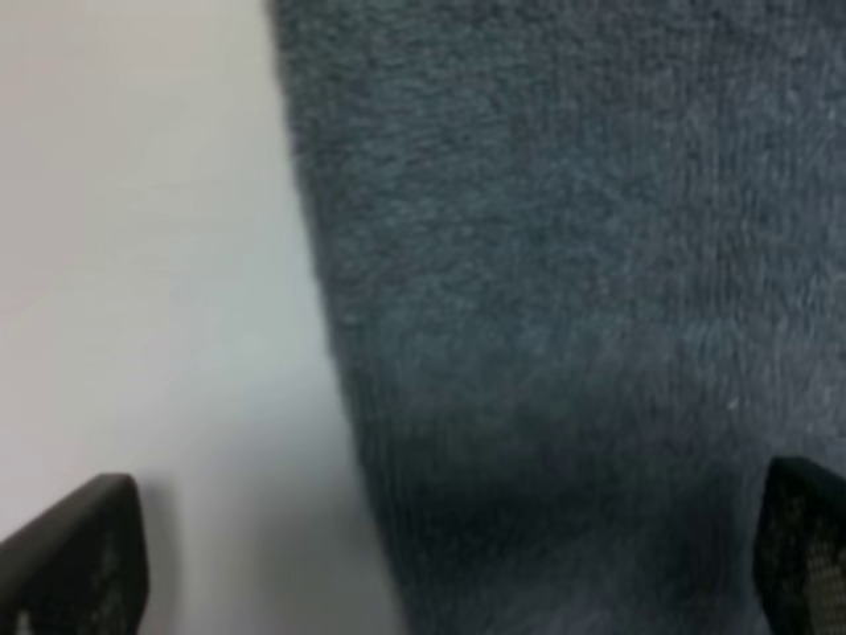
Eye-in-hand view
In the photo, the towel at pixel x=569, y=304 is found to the right of the gripper.
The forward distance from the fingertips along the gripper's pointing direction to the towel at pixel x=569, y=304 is 16 millimetres.
